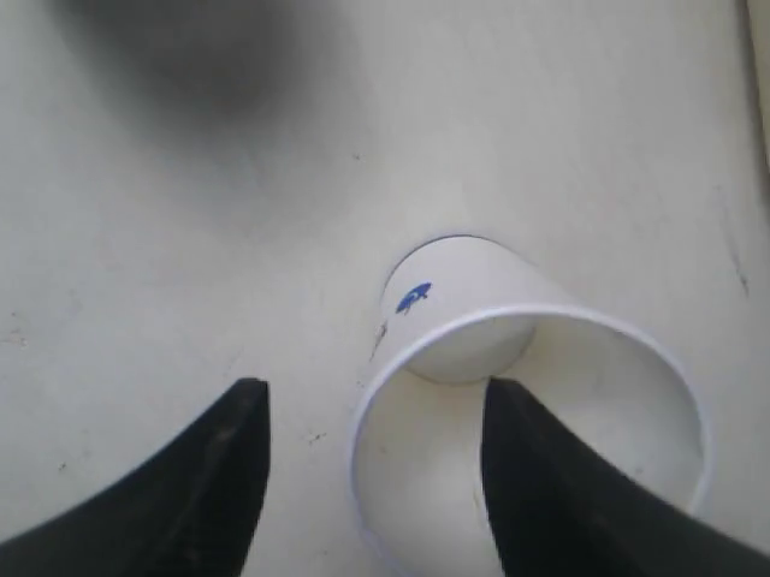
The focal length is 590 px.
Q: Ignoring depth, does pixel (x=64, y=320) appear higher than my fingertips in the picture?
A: yes
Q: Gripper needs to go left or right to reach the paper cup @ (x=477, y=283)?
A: right
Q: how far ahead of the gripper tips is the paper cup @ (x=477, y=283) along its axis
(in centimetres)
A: 2.1 centimeters
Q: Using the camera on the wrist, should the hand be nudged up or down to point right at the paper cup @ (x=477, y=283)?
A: up
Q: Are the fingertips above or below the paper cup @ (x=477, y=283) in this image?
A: below
